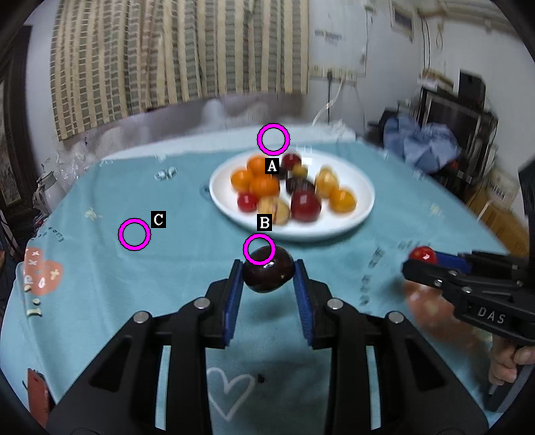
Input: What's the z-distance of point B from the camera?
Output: 12.2 centimetres
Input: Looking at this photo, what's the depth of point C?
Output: 25.4 centimetres
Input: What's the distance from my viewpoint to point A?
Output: 54.8 centimetres
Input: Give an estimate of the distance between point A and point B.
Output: 48.1 centimetres
